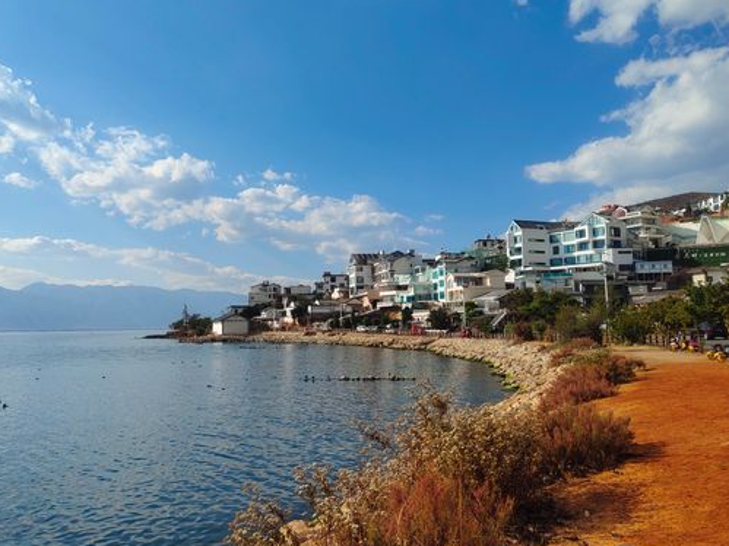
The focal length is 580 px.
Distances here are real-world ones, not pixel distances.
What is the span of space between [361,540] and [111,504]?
14.3 meters

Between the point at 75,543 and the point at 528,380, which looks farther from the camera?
the point at 528,380

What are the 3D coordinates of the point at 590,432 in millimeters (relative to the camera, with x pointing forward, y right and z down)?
(11838, 4511, 3194)

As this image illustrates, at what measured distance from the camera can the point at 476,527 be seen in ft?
22.3

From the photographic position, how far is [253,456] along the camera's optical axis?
2359 centimetres

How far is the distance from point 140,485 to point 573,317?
168 ft

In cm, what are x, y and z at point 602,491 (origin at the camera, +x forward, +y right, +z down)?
(1001, 399, 367)

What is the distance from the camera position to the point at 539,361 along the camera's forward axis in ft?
159

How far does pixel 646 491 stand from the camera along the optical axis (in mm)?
9725

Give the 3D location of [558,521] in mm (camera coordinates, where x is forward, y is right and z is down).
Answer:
(8681, 2828, 3635)

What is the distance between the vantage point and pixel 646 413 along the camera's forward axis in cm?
1712

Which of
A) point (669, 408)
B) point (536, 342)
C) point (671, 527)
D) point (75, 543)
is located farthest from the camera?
point (536, 342)

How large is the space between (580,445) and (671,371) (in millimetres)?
19338

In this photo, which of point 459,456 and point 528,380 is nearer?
point 459,456

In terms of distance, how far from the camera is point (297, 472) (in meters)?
7.27

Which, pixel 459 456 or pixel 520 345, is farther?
pixel 520 345

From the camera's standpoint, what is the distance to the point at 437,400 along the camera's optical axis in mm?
10814

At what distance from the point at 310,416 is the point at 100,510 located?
660 inches

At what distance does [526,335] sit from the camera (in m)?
74.0

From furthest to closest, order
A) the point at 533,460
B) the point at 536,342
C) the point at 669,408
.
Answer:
the point at 536,342
the point at 669,408
the point at 533,460

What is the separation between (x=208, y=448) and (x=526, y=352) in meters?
41.0

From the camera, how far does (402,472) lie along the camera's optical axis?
9053mm

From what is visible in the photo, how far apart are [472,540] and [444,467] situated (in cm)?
204
